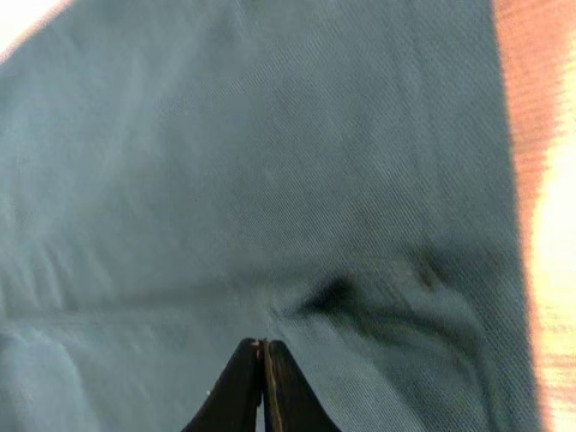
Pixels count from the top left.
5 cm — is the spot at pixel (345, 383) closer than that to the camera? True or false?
false

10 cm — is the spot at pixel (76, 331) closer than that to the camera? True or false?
false

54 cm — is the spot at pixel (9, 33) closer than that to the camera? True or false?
true

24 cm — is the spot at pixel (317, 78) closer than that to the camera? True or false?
true

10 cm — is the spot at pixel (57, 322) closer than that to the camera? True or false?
false

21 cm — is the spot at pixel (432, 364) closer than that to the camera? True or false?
true

